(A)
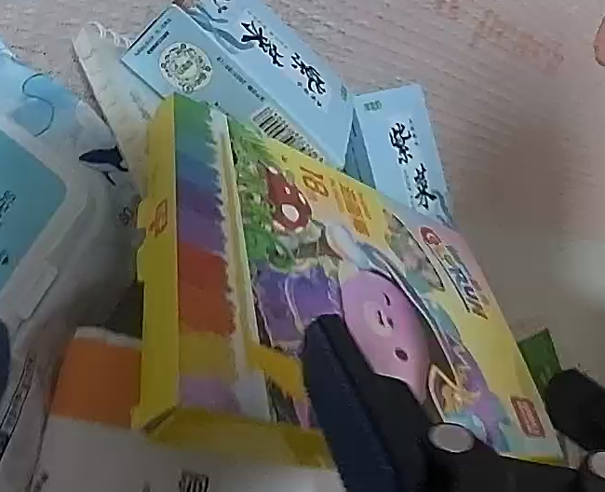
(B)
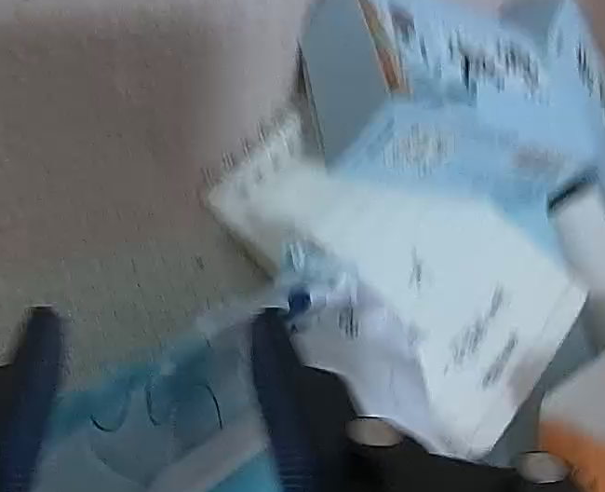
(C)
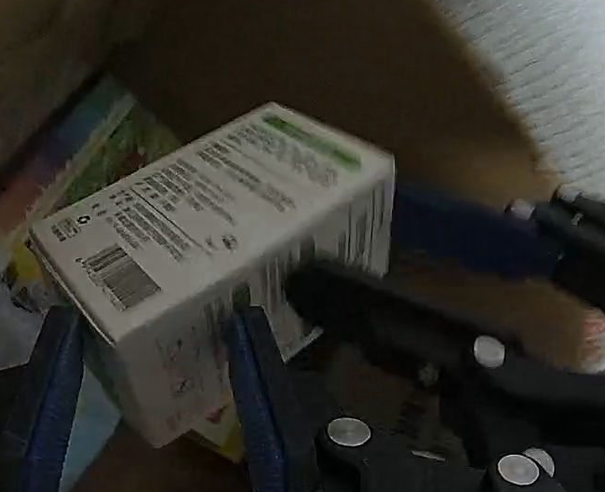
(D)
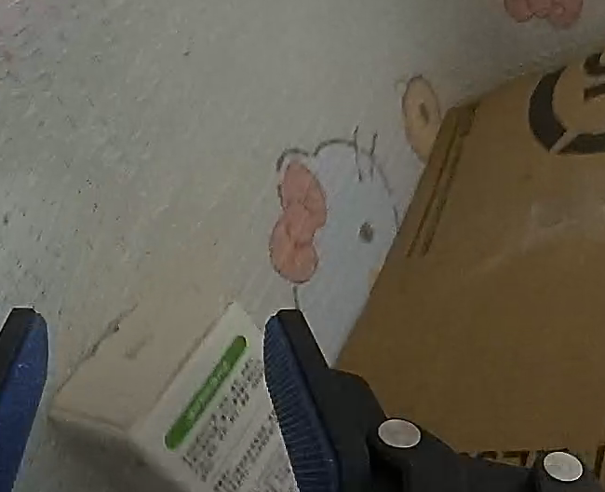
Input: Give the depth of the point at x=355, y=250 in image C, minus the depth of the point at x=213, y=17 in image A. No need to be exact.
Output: -9 centimetres
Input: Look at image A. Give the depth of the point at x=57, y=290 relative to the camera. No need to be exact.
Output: 19 centimetres
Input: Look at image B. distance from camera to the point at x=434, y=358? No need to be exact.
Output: 19 centimetres
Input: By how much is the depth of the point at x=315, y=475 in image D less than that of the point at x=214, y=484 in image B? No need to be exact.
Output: 4 centimetres
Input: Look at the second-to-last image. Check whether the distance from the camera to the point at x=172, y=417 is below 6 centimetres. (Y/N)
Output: N
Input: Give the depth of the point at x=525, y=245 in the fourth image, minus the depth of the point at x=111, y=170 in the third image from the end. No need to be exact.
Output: 4 centimetres
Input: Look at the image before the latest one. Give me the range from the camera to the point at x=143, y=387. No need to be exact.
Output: 12 centimetres
